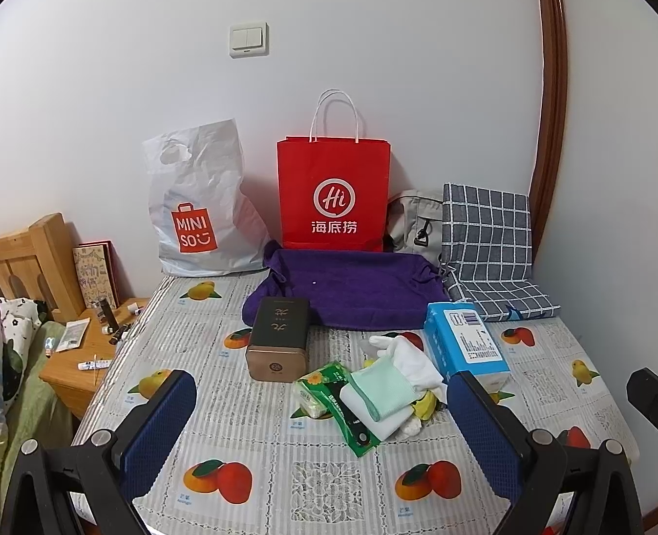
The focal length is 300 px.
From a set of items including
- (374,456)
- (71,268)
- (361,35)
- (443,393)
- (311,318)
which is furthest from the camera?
(71,268)

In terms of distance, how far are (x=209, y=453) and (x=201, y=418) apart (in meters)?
0.05

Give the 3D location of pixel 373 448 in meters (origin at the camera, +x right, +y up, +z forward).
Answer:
(0.055, -0.217, 0.312)

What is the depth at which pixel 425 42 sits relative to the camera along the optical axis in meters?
0.55

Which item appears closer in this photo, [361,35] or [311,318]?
[311,318]

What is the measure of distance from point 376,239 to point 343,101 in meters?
0.33

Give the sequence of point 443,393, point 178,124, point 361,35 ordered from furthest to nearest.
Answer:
point 178,124 > point 361,35 > point 443,393

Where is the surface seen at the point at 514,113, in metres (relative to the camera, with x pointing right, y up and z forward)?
(0.502, 0.428, 0.625)

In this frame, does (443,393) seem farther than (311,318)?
No

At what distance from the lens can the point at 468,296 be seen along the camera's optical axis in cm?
54.6

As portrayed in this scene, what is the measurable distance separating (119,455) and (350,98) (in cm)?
72.2

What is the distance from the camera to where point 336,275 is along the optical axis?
63.9 cm

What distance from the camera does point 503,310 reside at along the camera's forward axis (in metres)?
0.52

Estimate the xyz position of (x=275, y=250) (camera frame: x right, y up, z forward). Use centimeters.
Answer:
(-11.7, 3.8, 65.1)

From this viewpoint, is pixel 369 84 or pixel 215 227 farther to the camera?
pixel 369 84

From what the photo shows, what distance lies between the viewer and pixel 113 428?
0.29 metres

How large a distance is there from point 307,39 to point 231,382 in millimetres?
708

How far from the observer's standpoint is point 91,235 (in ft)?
2.37

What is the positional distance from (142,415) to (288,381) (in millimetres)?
348

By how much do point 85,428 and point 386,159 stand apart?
2.329 feet

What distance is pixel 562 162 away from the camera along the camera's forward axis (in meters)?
0.62

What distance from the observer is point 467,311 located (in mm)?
458

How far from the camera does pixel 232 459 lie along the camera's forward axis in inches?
11.38
